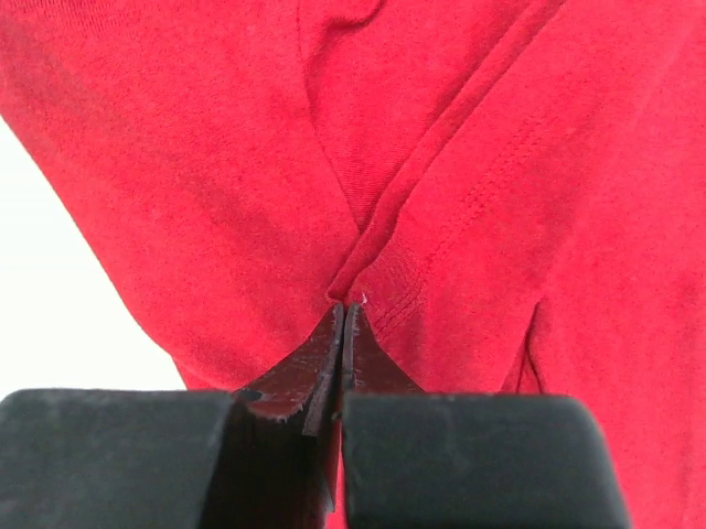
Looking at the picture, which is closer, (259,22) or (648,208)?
(259,22)

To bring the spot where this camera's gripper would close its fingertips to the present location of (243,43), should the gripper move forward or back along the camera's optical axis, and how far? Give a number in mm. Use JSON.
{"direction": "back", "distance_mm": 19}

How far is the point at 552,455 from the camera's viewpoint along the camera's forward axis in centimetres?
3.1

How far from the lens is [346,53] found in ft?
0.455

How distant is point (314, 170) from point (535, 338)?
11.1 centimetres

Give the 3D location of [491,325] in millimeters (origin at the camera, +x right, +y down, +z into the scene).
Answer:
(48, 24, 161)

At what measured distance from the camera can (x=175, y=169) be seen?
0.136 m

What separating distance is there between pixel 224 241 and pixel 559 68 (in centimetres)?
12.2

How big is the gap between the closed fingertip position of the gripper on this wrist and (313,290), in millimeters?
15

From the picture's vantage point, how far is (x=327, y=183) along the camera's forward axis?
0.147 metres

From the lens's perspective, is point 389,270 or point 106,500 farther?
point 389,270

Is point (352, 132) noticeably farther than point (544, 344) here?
No

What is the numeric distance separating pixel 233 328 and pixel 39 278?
7.8cm

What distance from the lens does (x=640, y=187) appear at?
0.532 ft

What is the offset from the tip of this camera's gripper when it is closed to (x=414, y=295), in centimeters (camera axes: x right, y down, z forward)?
(2.4, -0.6, 0.6)

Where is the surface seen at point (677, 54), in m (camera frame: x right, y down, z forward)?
(0.106, -0.070, 0.145)

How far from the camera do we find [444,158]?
144mm

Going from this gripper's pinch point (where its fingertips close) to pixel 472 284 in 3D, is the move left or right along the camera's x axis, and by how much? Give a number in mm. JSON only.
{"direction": "right", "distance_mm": 46}

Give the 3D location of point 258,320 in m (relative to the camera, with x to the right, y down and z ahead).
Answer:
(-0.037, 0.021, 0.156)

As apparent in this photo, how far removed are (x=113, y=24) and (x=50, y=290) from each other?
0.329 ft

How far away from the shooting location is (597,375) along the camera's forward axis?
19.1cm

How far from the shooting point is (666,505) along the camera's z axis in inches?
8.83

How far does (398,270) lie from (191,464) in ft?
0.406

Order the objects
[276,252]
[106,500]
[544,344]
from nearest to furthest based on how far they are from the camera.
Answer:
[106,500] → [276,252] → [544,344]

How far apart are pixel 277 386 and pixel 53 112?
0.375ft

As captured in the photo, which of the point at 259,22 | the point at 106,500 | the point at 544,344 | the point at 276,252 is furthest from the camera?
the point at 544,344

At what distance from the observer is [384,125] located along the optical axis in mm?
145
